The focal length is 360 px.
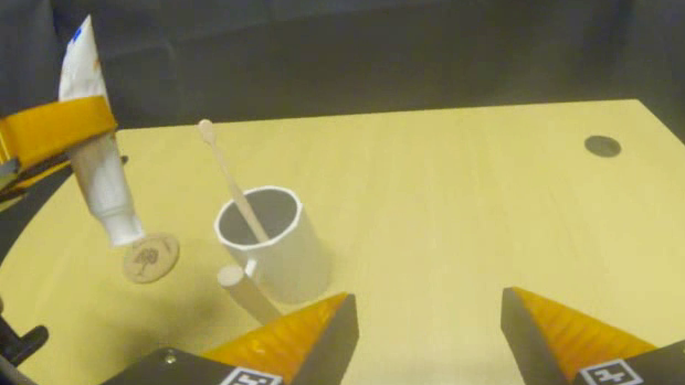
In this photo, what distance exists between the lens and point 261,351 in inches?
4.31

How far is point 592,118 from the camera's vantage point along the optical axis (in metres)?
0.437

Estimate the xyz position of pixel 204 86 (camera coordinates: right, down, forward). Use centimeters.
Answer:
(-30.8, -23.8, 69.7)

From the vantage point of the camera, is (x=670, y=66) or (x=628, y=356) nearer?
(x=628, y=356)

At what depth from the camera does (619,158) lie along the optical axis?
358mm

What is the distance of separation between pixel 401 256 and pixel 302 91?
42.6cm

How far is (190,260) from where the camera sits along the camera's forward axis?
0.393 metres

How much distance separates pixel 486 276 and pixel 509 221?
0.081 m

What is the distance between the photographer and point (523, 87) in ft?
1.692

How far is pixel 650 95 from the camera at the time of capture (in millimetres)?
438

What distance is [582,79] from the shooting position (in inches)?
18.55

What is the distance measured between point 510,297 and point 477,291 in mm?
164

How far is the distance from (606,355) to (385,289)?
0.819 ft

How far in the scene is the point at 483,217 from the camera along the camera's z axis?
1.174 ft

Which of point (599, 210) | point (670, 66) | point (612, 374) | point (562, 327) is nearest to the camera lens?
point (612, 374)

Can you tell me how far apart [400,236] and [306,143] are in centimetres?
25.7

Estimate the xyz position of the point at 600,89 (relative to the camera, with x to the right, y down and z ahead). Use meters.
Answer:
(0.443, -0.190, 0.473)

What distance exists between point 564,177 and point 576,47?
10.94 inches

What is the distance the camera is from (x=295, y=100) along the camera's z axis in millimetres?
655

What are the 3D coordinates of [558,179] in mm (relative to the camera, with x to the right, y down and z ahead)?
(253, -10, 366)

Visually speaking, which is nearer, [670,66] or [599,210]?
[599,210]

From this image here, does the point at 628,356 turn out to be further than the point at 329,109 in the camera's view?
No

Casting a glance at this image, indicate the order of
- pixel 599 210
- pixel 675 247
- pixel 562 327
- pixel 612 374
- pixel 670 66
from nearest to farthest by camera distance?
pixel 612 374, pixel 562 327, pixel 675 247, pixel 599 210, pixel 670 66
